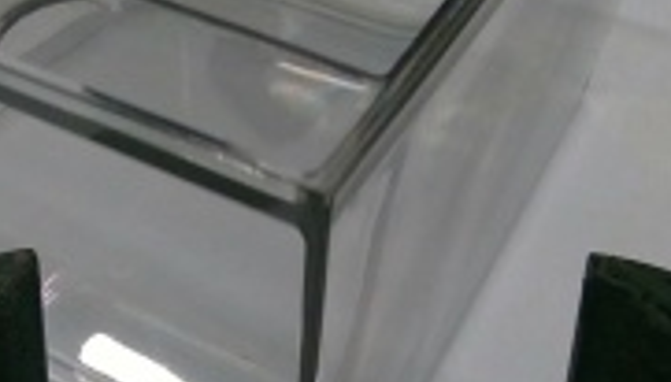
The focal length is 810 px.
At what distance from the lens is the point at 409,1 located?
280 millimetres

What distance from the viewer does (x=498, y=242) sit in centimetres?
19.6

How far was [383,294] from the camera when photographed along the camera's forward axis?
0.298 feet

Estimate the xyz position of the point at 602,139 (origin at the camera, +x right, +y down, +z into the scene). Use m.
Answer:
(0.076, -0.014, 0.246)

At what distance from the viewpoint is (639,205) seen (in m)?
0.23

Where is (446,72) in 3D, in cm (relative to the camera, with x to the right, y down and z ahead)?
(1.0, -1.1, 7.9)

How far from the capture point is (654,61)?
0.28m

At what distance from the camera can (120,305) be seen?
0.610 feet

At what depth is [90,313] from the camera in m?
0.18

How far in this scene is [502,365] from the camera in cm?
18.6

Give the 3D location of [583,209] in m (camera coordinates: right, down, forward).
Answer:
(0.065, 0.006, 0.225)

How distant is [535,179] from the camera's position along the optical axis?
223mm
